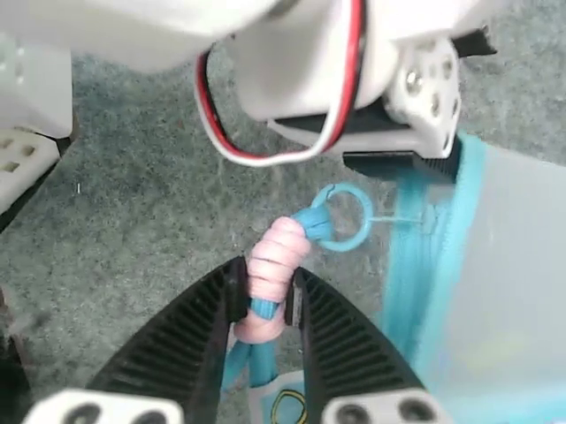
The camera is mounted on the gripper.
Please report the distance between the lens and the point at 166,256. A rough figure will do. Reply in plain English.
Maybe 0.20 m.
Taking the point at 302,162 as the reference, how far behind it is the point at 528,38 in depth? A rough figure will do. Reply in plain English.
The point at 528,38 is farther by 0.04 m.
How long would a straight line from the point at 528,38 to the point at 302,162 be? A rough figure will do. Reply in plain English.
Close to 0.18 m.
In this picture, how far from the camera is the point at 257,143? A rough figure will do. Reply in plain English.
0.21 m, roughly.
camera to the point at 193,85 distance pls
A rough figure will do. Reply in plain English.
0.21 m.
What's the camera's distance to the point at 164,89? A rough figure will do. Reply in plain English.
The point at 164,89 sits about 0.20 m away.
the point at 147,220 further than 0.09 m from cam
yes
